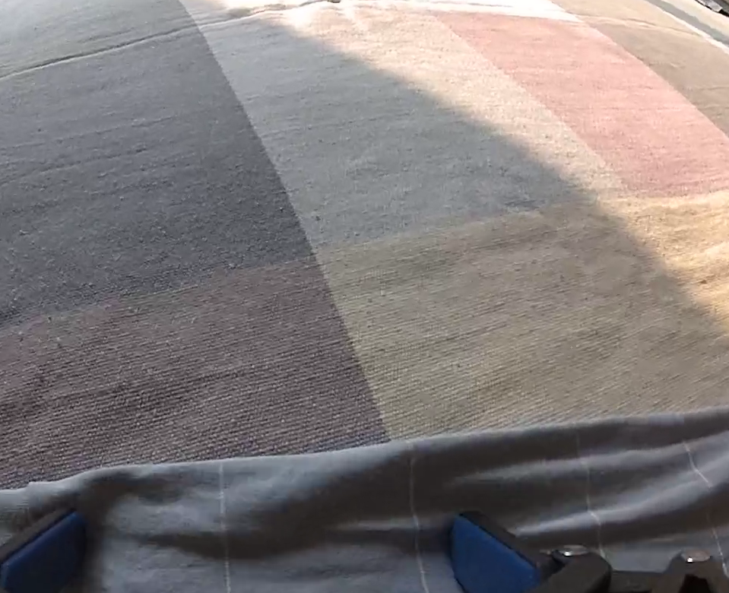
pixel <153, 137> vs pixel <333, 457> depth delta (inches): 4.1
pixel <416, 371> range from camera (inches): 7.1
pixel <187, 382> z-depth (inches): 6.5
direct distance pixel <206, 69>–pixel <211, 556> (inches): 10.7
